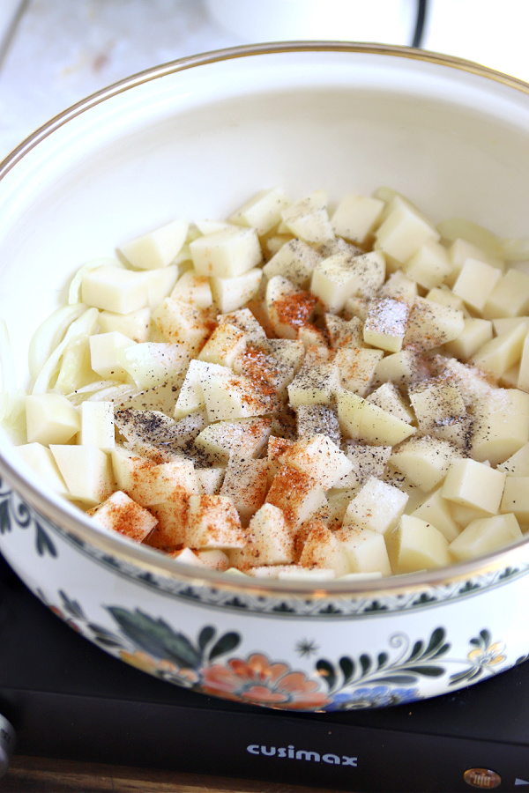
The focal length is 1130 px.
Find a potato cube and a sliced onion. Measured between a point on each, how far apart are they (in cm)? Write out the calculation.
Potato cube: pixel (369, 421), depth ≈ 44.1 cm
Sliced onion: pixel (56, 354), depth ≈ 45.1 cm
Offset across the image ≈ 12.7 cm
Depth offset = 45.1 − 44.1 = 1.0 cm
Straight-line distance = √(offset across the image² + depth offset²) = √(12.7² + 1.0²) = 12.7 cm
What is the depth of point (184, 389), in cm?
44.7
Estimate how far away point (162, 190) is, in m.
0.48
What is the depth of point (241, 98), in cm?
47.0
